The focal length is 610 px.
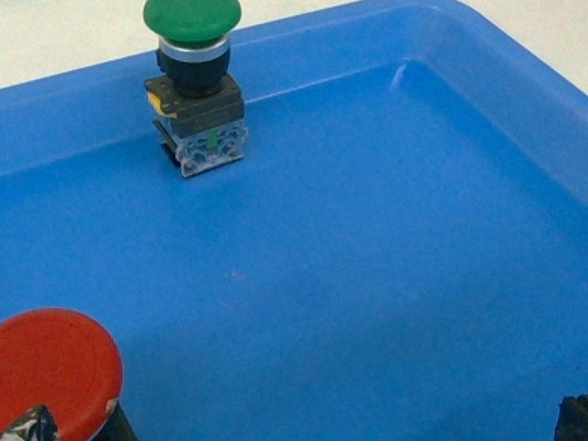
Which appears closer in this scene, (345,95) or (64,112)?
(64,112)

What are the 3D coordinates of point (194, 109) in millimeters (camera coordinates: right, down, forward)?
(-42, -46, 258)

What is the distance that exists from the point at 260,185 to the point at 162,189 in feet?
0.148

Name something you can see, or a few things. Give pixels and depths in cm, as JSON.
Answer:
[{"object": "red button", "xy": [38, 379], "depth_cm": 13.2}]

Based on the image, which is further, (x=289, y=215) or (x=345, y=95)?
(x=345, y=95)

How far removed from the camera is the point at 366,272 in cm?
25.8

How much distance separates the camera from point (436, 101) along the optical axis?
343 millimetres

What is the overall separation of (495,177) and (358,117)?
0.075 m

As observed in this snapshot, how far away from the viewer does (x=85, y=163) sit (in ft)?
0.937

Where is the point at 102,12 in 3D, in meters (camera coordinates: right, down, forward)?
(-0.120, -0.129, 0.387)

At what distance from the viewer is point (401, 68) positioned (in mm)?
359

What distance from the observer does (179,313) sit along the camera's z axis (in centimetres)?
23.5

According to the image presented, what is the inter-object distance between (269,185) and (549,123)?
0.138 metres

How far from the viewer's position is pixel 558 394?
0.223 metres

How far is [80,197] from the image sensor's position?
0.272 meters

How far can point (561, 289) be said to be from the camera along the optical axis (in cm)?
25.8

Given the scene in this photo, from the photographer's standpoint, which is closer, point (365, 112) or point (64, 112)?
point (64, 112)

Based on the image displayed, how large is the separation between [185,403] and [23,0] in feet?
1.007
